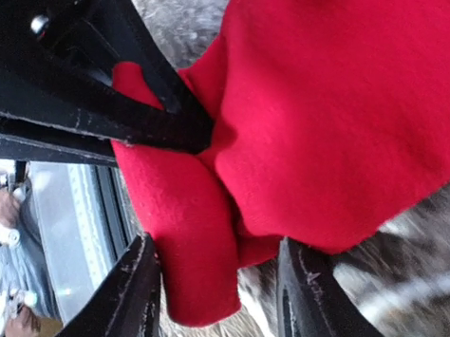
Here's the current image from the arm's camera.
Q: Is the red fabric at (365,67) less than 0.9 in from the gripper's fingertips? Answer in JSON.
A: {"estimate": false}
